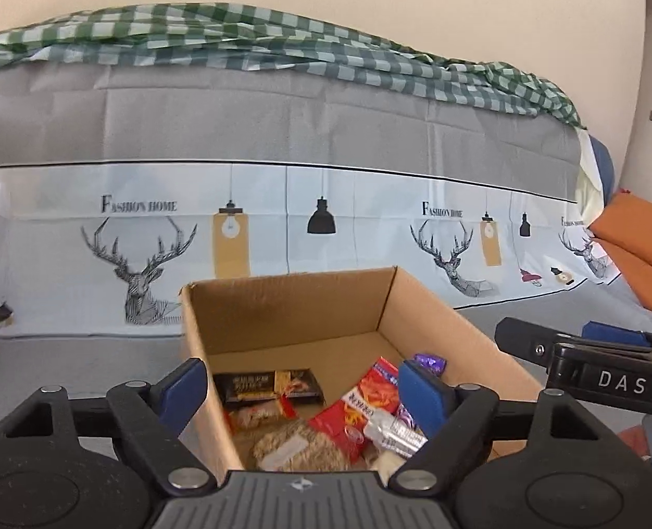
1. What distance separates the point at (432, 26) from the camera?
about 85.6 centimeters
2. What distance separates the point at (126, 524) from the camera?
about 4.4 centimeters
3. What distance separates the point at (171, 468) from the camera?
about 5.9 centimeters
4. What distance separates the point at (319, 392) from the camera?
about 39.8 centimeters
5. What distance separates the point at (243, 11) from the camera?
about 67.1 centimeters
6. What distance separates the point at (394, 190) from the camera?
about 76.3 centimeters
